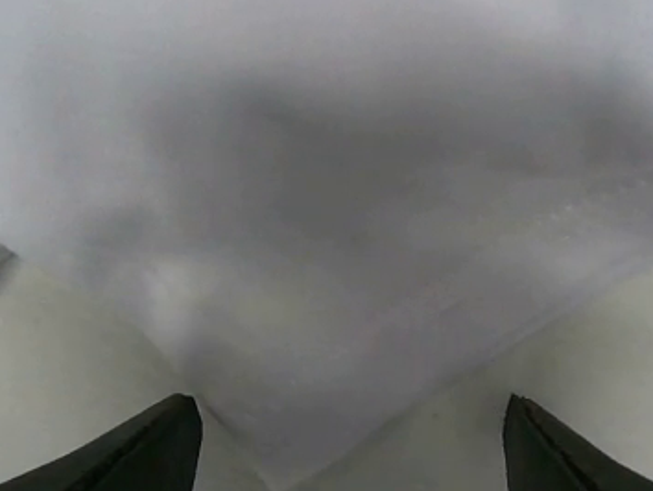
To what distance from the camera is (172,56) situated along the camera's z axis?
129 millimetres

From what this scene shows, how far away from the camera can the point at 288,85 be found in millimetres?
130

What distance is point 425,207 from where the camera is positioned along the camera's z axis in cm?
13.3

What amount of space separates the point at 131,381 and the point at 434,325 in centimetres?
6.4

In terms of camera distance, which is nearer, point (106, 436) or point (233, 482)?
point (106, 436)

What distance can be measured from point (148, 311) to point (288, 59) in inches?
2.20

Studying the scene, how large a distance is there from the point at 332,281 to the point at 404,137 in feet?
0.10

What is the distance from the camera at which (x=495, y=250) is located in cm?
13.3

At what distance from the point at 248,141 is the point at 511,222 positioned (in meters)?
0.05

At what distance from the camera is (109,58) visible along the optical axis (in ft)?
0.42

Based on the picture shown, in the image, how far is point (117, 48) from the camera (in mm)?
129

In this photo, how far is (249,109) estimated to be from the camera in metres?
0.13

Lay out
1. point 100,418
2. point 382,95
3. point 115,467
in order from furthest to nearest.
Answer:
point 100,418 → point 382,95 → point 115,467

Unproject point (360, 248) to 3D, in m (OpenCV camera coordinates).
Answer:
(0.007, 0.001, 0.137)

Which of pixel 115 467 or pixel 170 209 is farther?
pixel 170 209

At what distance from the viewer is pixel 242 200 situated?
13.7cm

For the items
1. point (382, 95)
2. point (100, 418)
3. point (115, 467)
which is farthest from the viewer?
point (100, 418)

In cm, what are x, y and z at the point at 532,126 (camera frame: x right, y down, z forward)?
(3.6, -2.1, 12.7)

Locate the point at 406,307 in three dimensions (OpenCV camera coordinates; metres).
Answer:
(0.016, 0.012, 0.139)

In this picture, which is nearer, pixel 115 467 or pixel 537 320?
pixel 115 467

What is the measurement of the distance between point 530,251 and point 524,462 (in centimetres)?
3.9

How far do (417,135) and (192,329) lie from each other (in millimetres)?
58

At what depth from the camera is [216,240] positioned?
14.0cm
